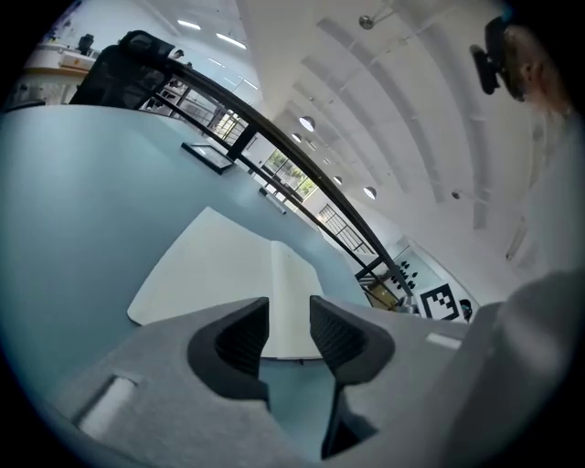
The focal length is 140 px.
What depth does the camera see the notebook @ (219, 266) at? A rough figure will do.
0.16 m
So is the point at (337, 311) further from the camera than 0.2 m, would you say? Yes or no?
no
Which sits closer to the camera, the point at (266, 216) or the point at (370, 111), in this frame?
the point at (266, 216)
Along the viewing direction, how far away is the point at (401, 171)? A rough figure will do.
3.54 m
